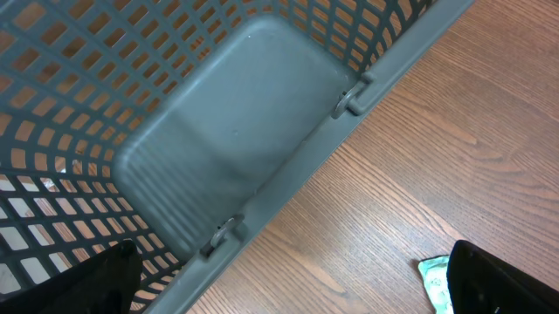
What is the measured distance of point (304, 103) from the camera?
430 millimetres

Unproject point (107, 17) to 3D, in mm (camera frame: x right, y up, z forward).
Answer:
(-185, 151, 299)

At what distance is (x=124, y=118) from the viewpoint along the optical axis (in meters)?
0.40

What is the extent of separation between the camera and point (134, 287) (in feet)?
0.28

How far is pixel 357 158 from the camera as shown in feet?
1.38

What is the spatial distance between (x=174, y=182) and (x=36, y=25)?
242mm

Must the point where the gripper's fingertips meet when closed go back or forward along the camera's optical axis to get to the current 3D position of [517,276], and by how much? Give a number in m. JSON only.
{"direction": "back", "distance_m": 0.028}

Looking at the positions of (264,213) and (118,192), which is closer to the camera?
(264,213)

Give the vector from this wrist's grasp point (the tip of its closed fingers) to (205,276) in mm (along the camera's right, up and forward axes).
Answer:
(-36, -24, 42)

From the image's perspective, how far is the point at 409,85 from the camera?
433 millimetres

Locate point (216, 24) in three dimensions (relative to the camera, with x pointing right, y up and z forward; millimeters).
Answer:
(-97, 198, 417)

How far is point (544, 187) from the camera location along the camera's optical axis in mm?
380

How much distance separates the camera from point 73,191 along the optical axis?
346mm

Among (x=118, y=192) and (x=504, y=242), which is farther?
(x=118, y=192)

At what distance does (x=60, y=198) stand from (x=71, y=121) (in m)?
0.09

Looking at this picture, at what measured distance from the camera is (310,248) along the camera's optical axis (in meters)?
0.40

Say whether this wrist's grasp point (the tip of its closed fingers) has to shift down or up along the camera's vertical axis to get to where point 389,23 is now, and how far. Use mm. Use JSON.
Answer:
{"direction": "up", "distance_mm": 176}

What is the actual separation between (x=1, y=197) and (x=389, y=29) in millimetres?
427

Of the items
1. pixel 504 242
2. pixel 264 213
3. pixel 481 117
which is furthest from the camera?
pixel 481 117

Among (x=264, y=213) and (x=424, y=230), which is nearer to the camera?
(x=264, y=213)

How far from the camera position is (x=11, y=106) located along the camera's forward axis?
286mm

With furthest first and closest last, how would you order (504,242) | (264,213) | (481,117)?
(481,117) → (504,242) → (264,213)

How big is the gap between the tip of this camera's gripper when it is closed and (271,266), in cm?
33.3

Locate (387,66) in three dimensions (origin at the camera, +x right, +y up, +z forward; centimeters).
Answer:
(5.3, 4.6, 14.0)

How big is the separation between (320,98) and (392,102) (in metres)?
0.11

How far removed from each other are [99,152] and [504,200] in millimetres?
570

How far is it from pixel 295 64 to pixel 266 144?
0.13 m
